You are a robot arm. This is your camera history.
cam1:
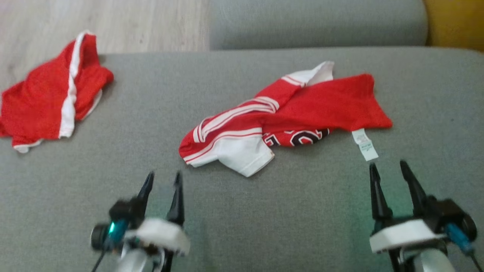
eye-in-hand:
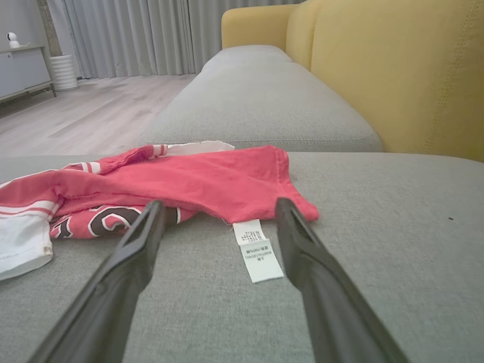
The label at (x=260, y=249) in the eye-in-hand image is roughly 27 millimeters across.
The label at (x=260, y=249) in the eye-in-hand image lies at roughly 224 millimeters from the camera.
